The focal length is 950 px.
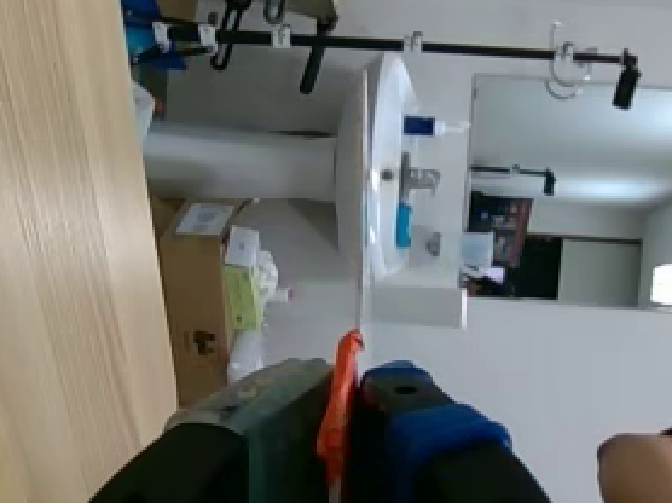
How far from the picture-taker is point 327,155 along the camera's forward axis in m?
2.40

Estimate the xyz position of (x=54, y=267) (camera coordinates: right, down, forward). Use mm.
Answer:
(-129, 8, 455)

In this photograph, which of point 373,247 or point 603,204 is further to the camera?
point 603,204

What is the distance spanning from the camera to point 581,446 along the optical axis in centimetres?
253.1

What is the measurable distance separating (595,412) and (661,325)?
0.30 m

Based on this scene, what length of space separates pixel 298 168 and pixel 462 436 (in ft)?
7.56

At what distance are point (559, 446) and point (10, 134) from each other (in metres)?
2.33

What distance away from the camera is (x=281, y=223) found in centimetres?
243.4

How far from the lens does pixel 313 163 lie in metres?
2.40

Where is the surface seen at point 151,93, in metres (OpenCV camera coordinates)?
(-0.436, -0.373, 2.383)

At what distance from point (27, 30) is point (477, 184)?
2335mm

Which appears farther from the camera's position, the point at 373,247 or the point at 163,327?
the point at 373,247

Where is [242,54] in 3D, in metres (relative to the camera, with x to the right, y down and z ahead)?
(-0.227, -0.488, 2.485)

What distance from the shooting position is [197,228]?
6.997ft

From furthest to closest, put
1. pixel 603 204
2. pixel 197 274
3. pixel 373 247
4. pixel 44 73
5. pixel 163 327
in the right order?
pixel 603 204 → pixel 373 247 → pixel 197 274 → pixel 163 327 → pixel 44 73

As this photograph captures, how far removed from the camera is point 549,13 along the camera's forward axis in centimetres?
254.4

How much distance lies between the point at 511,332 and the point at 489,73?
27.60 inches

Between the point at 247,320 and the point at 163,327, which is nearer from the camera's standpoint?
the point at 163,327

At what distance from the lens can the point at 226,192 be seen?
2382 mm

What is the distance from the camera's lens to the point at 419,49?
5.980 ft

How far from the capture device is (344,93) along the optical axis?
8.079 feet

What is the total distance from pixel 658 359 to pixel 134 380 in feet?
7.21

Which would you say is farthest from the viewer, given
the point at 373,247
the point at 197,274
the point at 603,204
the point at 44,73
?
the point at 603,204
